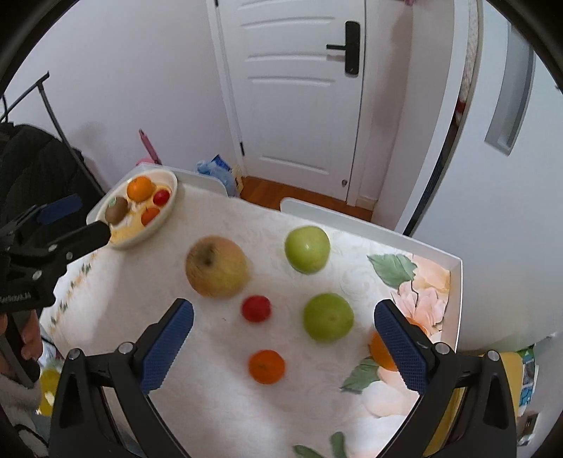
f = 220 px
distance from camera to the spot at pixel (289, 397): 7 inches
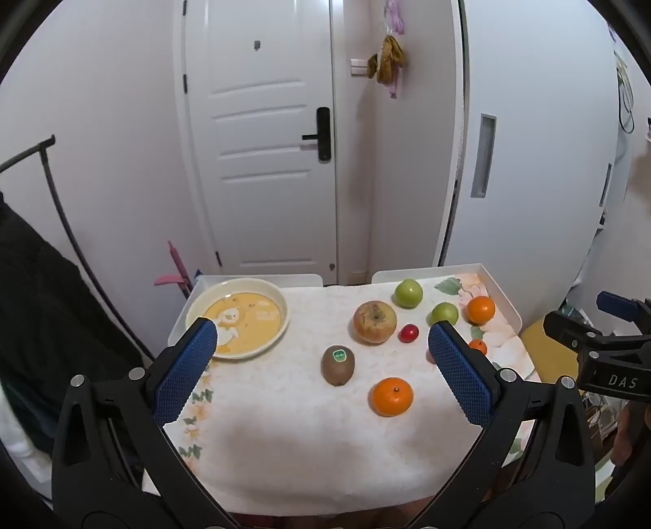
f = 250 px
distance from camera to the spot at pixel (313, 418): 11 inches
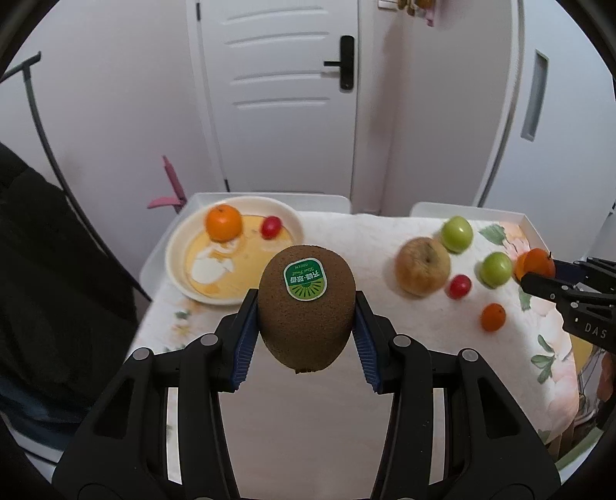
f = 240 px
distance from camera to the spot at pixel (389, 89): 36 inches
